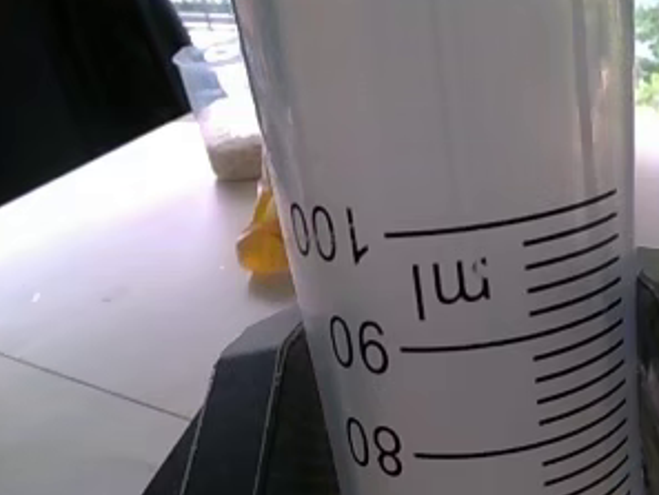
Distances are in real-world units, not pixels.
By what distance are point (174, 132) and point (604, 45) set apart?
69.7 centimetres

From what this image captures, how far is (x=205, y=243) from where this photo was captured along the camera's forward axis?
54.7 centimetres

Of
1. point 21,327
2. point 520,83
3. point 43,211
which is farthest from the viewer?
point 43,211

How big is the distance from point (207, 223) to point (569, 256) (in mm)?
512

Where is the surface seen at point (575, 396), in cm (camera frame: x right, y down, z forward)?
(2.3, 1.4, 7.9)

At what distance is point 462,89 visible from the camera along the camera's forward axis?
7.2 cm

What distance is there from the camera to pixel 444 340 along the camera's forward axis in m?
0.08

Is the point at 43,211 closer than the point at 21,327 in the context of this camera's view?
No

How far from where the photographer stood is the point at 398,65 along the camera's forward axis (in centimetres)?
7.2

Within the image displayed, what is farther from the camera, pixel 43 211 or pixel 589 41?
pixel 43 211

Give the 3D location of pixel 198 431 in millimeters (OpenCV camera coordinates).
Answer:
(-11, 16, 75)

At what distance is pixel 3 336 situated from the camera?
46.6cm

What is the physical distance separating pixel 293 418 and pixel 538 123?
0.111ft

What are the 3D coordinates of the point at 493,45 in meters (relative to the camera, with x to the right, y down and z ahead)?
(0.013, -0.016, 0.071)

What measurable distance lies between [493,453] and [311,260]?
0.96 inches

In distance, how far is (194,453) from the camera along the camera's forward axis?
0.07 meters

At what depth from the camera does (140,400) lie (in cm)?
38.8

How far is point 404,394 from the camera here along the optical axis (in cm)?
7.9

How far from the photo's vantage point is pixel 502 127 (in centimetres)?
7.2

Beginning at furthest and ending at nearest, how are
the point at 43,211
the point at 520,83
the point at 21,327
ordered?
the point at 43,211 → the point at 21,327 → the point at 520,83
